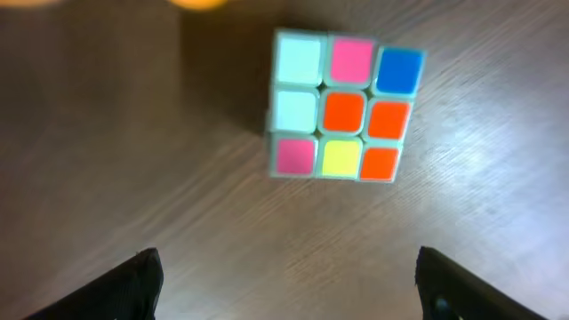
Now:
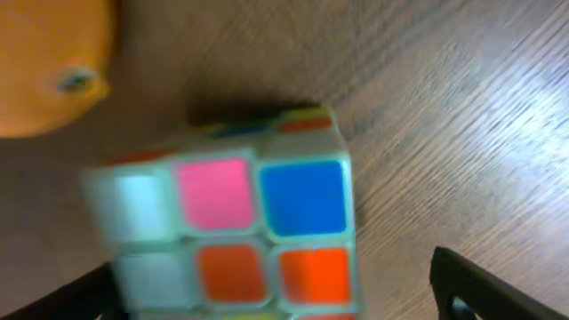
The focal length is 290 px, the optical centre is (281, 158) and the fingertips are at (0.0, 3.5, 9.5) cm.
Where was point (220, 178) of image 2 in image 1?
[357, 51]
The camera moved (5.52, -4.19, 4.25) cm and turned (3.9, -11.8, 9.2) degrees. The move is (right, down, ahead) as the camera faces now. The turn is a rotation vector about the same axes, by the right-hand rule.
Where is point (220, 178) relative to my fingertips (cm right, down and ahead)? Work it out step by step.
Same point in image 1: (357, 51)
Lens distortion: small
With the camera's turn undone = (357, 51) rotated by (-3.9, 11.8, -9.2) degrees = (404, 50)
Shift in x = 404 - 220 = 184 px
Pixels from centre = 404 - 281 = 123 px
Depth = (focal length * move right - pixels from centre * move ahead) / shift = (290 * 5.52 - 123 * 4.25) / 184 = (1600.8 - 522.75) / 184 = 1078.05 / 184 = 5.9 cm
Right of the camera = (x - centre x) * depth / focal length = (220 - 281) * 5.9 / 290 = -1.2 cm
Down from the camera = (y - centre y) * depth / focal length = (178 - 158) * 5.9 / 290 = 0.4 cm
Offset = (right, down, depth) - fingertips = (-1.2, 0.4, 5.9) - (0.0, 3.5, 9.5) = (-1.2, -3.1, -3.6) cm
Is that point where the fingertips would close? no
